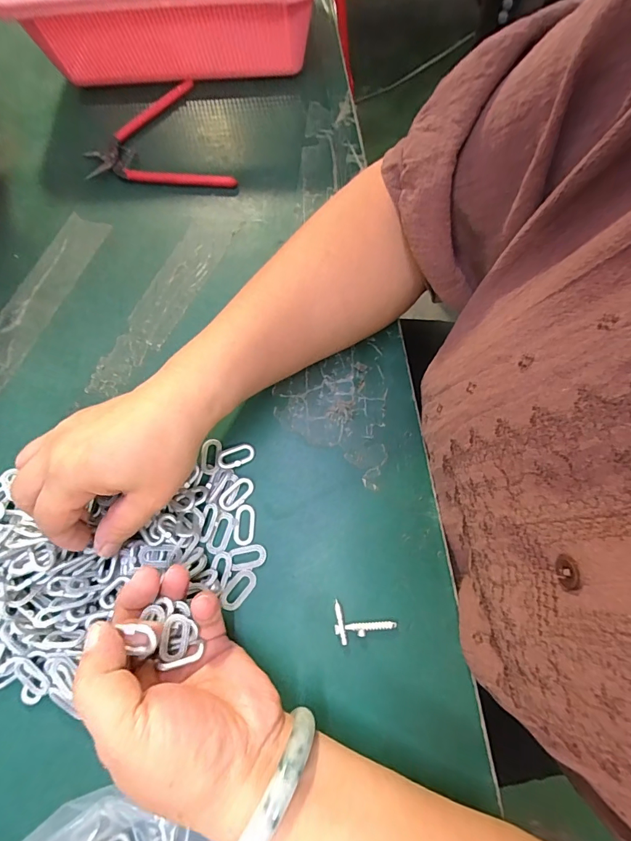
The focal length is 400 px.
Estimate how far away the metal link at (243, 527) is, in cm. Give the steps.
Edge pixels: (246, 504), (243, 545)
Real span across the line of sight ≈ 2.8 cm
Span in the image = sqrt((246 - 243)^2 + (545 - 504)^2) = 41 px
Depth = focal length * real span / span in the image = 400 * 2.8 / 41 = 27.3 cm
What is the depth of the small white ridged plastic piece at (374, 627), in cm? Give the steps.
Edge pixels: (345, 630), (397, 627)
Real span across the line of sight ≈ 3.1 cm
Span in the image = sqrt((397 - 345)^2 + (630 - 627)^2) = 52 px
Depth = focal length * real span / span in the image = 400 * 3.1 / 52 = 23.8 cm
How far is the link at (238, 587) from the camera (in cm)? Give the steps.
Edge pixels: (254, 571), (222, 607)
Real span across the line of sight ≈ 3.1 cm
Span in the image = sqrt((254 - 222)^2 + (607 - 571)^2) = 48 px
Depth = focal length * real span / span in the image = 400 * 3.1 / 48 = 25.8 cm
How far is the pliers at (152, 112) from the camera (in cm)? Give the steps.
Edge pixels: (87, 178), (235, 178)
Real span across the line of sight ≈ 13.9 cm
Span in the image = 235 - 87 = 148 px
Depth = focal length * real span / span in the image = 400 * 13.9 / 148 = 37.6 cm
